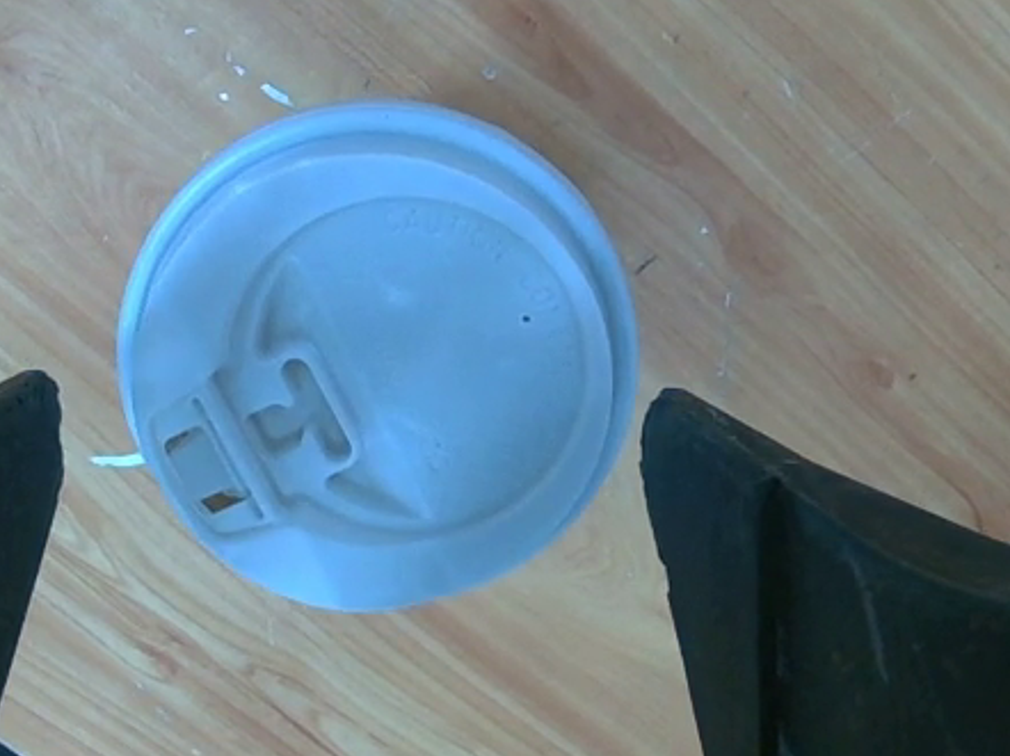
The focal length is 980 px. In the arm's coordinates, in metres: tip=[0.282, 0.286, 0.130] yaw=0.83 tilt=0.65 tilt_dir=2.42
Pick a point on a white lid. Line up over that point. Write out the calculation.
White lid: pixel (380, 348)
Spot straight below the gripper: (353, 374)
Error right in the picture ≈ 0.005 m
Error up in the picture ≈ 0.005 m
Picture right, in the arm's axes = (cos(yaw), sin(yaw)) = (cos(0.83), sin(0.83)) = (0.675, 0.738)
Picture up, in the arm's axes = (-sin(yaw), cos(yaw)) = (-0.738, 0.675)
Move = error right × picture right + error up × picture up = 0.005 × (0.675, 0.738) + 0.005 × (-0.738, 0.675) = (0.000, 0.007) m
Goal = tip + move = (0.282, 0.286) + (0.000, 0.007) = (0.282, 0.293) m
Length of the move = √(0.000² + 0.007²) = 0.007 m
Lined up before moving (within 0.02 m)? 0.007 < 0.02, so yes
